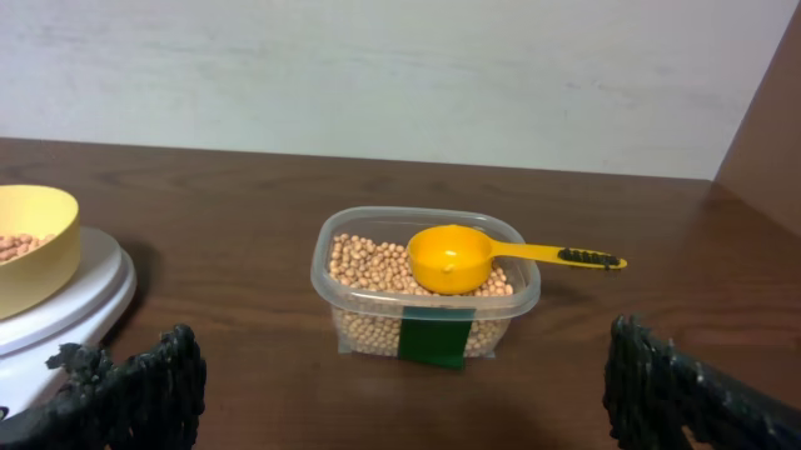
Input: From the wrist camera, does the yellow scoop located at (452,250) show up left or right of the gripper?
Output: right
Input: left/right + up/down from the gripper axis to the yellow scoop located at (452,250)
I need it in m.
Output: right by 0.040, down by 0.073
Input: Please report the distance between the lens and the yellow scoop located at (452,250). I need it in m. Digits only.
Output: 0.302
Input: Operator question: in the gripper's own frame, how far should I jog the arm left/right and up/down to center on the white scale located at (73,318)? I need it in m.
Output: left by 0.221, down by 0.102
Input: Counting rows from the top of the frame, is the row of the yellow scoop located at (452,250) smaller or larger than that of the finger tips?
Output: smaller
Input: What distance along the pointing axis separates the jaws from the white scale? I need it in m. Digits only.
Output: 0.148
